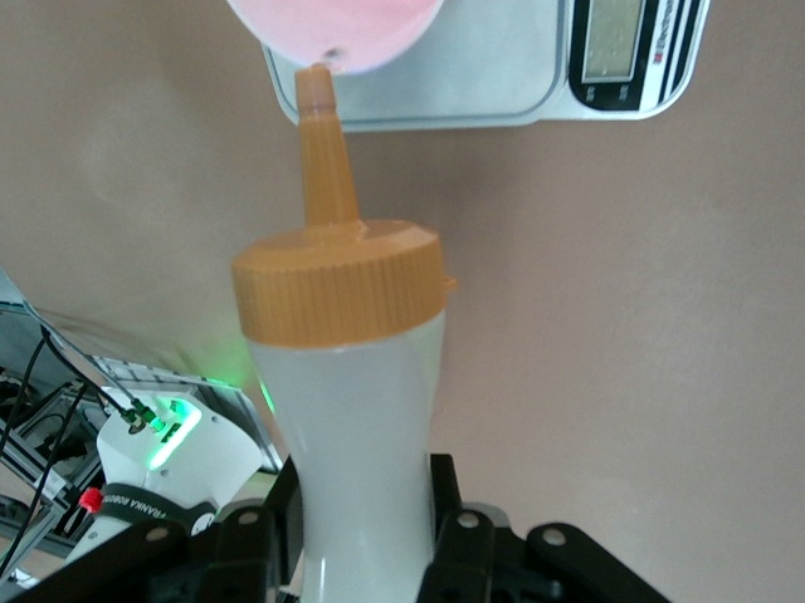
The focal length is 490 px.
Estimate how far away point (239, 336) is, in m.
0.48
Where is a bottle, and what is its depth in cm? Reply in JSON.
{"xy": [342, 295], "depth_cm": 9.1}
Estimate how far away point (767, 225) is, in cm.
25.9
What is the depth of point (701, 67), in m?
0.22
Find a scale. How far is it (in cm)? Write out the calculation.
Position in the image: (507, 62)
Edge pixels: (381, 66), (696, 55)
Apparent span = sqrt((696 - 381)**2 + (66 - 55)**2) = 315 px
Real span ~ 13.8 cm
Depth = focal length * real span / apparent span = 490 * 13.8 / 315 = 21.5 cm
